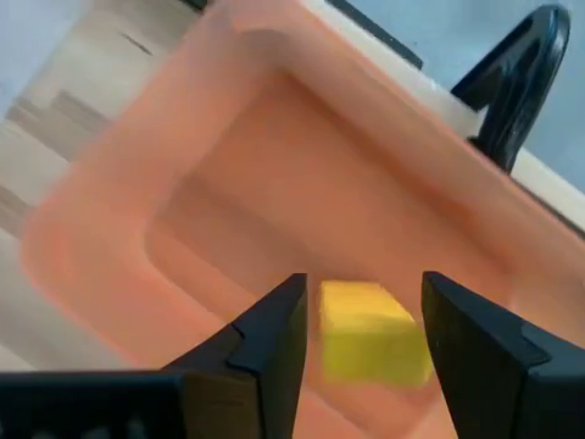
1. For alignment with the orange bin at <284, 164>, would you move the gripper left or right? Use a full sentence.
The orange bin at <284, 164> is positioned to the gripper's left.
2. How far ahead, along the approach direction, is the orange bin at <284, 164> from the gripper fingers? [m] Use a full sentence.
The fingertips would draw level with the orange bin at <284, 164> after a forward move of 0.102 metres.
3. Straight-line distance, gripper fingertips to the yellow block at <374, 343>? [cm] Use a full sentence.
Measured at the fingertips, my distance to the yellow block at <374, 343> is 1.5 centimetres.
